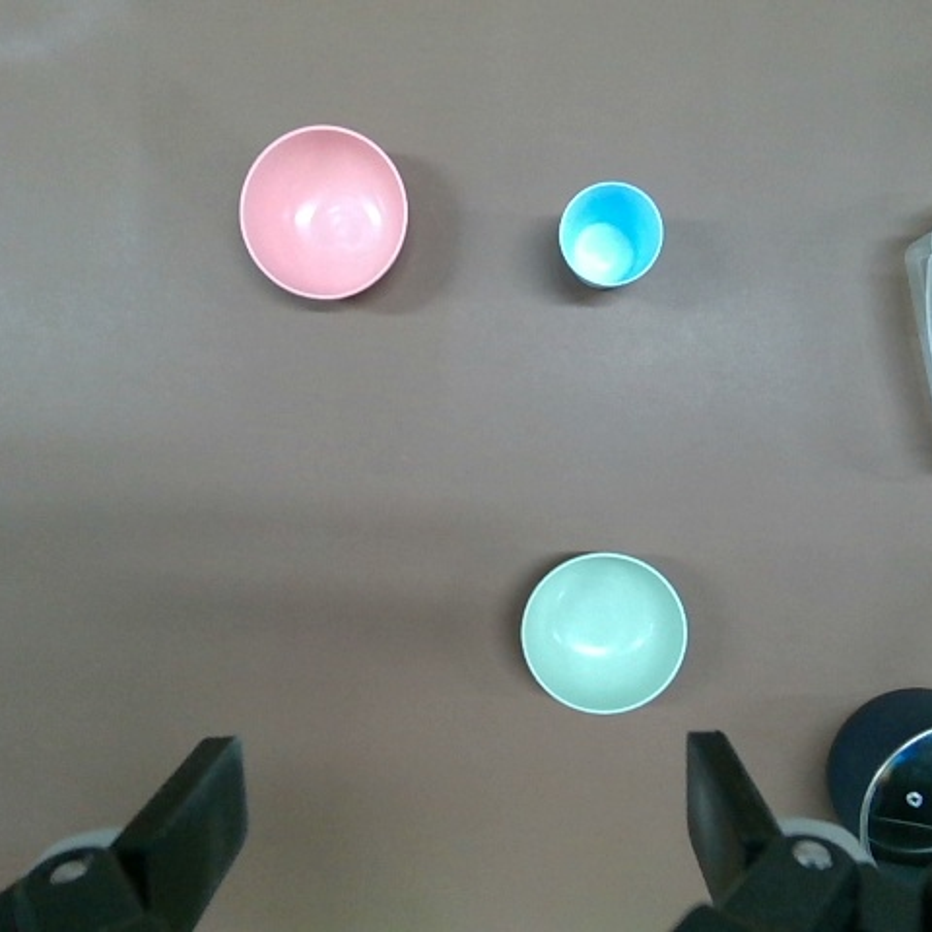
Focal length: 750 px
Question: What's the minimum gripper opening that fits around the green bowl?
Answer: 13.6 cm

